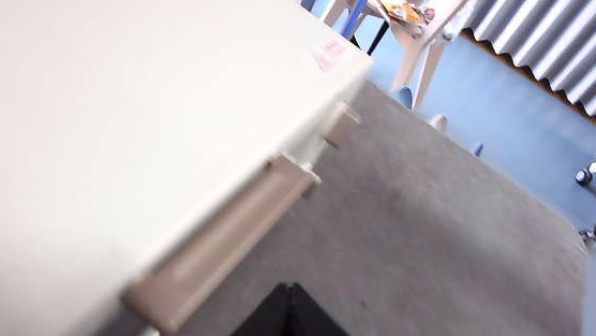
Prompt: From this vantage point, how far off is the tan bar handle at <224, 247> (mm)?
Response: 253 mm

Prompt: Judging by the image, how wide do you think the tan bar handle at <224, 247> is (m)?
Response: 0.027 m

